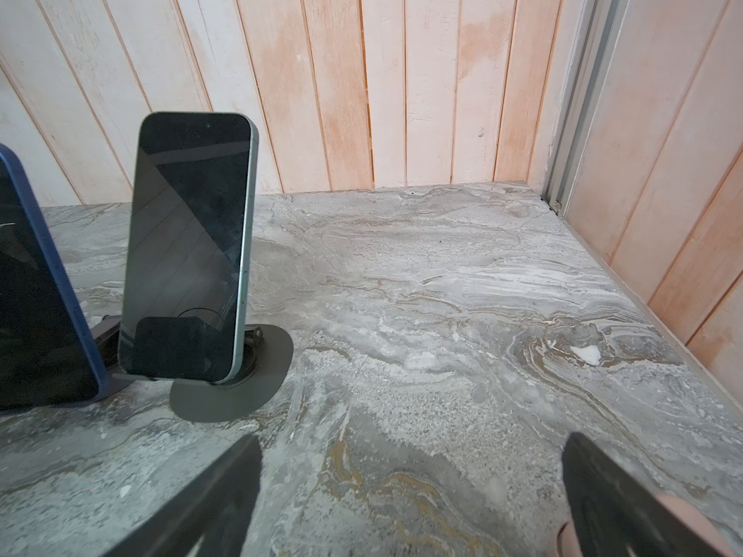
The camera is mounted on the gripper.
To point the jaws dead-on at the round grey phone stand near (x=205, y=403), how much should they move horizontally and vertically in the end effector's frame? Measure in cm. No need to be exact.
You'd move 14 cm left and 9 cm down.
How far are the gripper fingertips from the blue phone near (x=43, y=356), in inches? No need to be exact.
Estimated at 9 in.
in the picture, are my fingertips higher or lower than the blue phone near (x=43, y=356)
In the picture, the fingertips appear lower than the blue phone near (x=43, y=356).
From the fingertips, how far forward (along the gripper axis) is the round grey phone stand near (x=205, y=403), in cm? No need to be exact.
10 cm along the approach axis.
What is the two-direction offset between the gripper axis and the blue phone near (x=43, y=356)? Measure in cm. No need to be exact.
Move the gripper 22 cm left and 4 cm down.
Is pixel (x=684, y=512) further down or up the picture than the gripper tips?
Pixel (x=684, y=512) is further down in the picture.
